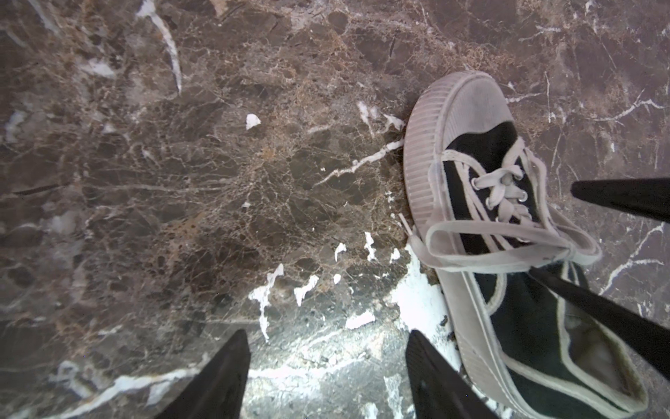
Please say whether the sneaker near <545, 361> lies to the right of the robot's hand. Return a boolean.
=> True
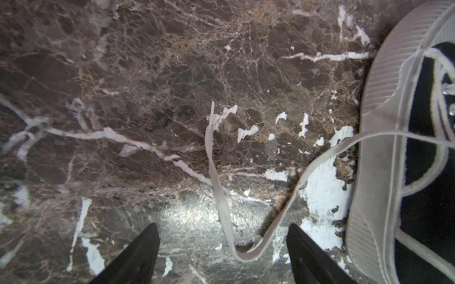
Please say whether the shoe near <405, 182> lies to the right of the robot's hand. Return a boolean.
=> True
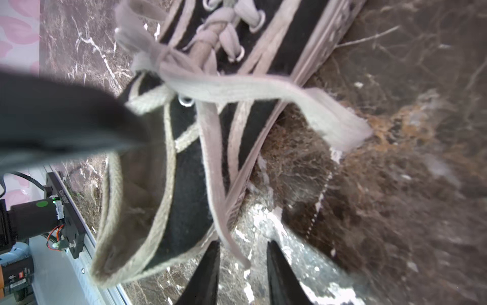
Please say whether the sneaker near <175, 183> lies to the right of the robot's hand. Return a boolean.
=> False
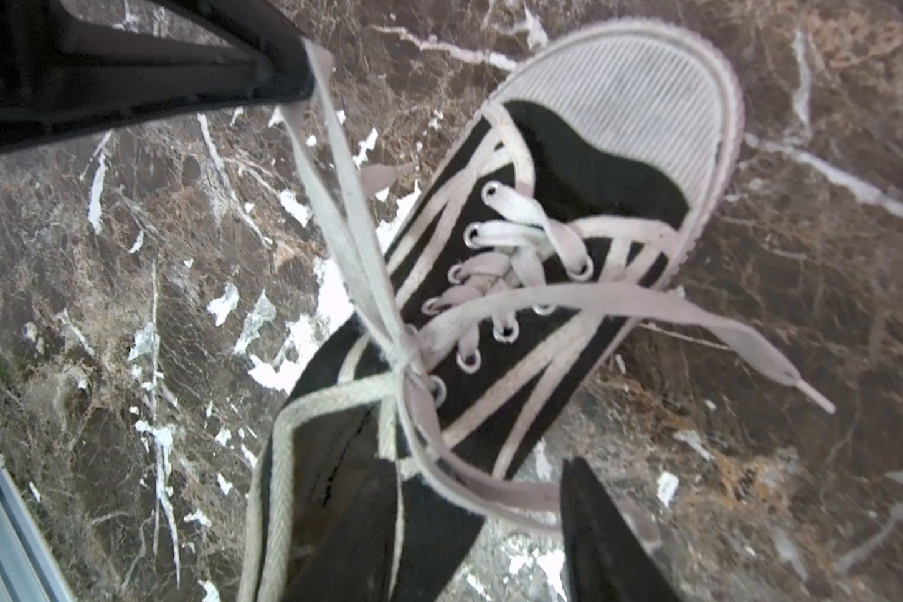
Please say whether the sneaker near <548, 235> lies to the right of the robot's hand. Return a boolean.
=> True
